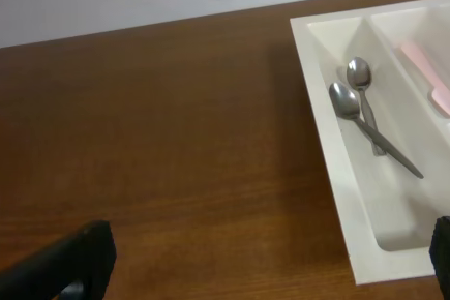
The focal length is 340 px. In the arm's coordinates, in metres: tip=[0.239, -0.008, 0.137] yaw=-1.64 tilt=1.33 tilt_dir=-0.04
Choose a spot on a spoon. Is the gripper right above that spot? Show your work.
Spoon: pixel (343, 99)
Spot straight below the gripper: below the picture
Error right in the picture ~ 0.056 m
Error up in the picture ~ 0.221 m
Picture right, in the arm's axes = (cos(yaw), sin(yaw)) = (cos(-1.64), sin(-1.64)) = (-0.069, -0.998)
Picture up, in the arm's axes = (-sin(yaw), cos(yaw)) = (0.998, -0.069)
Move = error right * picture right + error up * picture up = 0.056 * (-0.069, -0.998) + 0.221 * (0.998, -0.069) = (0.217, -0.071) m
New position = tip + move = (0.239, -0.008) + (0.217, -0.071) = (0.456, -0.079) m
Length of the move = sqrt(0.217**2 + (-0.071)**2) = 0.228 m
Lined up (within 0.02 m)? 0.228 >= 0.02, so no
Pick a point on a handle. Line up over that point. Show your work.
Handle: pixel (367, 111)
Spot straight below the gripper: below the picture
Error right in the picture ~ 0.080 m
Error up in the picture ~ 0.219 m
Picture right, in the arm's axes = (cos(yaw), sin(yaw)) = (cos(-1.64), sin(-1.64)) = (-0.069, -0.998)
Picture up, in the arm's axes = (-sin(yaw), cos(yaw)) = (0.998, -0.069)
Move = error right * picture right + error up * picture up = 0.080 * (-0.069, -0.998) + 0.219 * (0.998, -0.069) = (0.213, -0.095) m
New position = tip + move = (0.239, -0.008) + (0.213, -0.095) = (0.452, -0.103) m
Length of the move = sqrt(0.213**2 + (-0.095)**2) = 0.233 m
Already lined up (within 0.02 m)? 0.233 >= 0.02, so no
